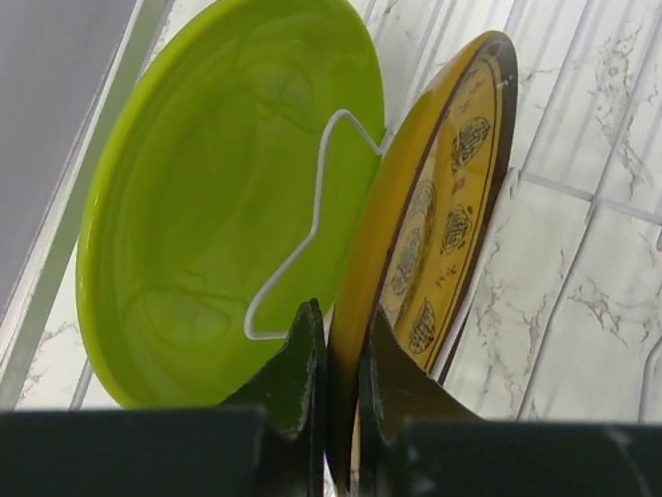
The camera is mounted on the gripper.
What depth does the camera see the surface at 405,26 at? I'd estimate 0.256 meters.
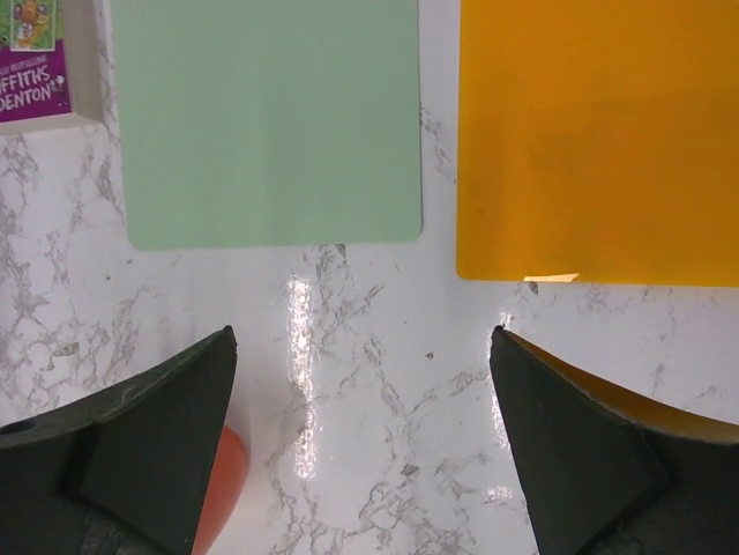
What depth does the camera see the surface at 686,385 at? I'd estimate 0.274 meters.
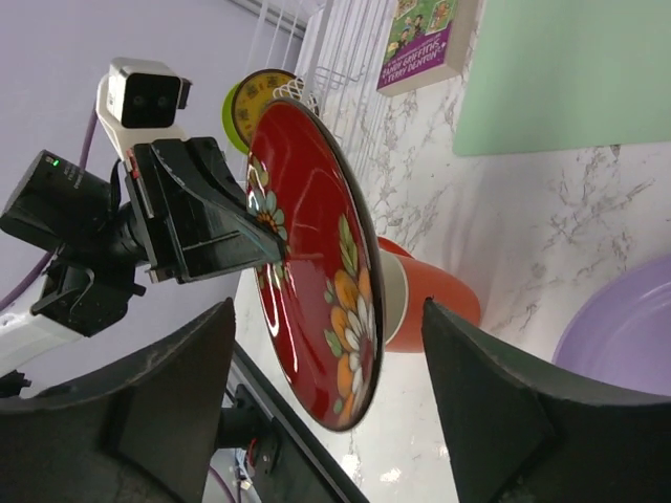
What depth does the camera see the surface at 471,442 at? I'd estimate 0.098 meters.
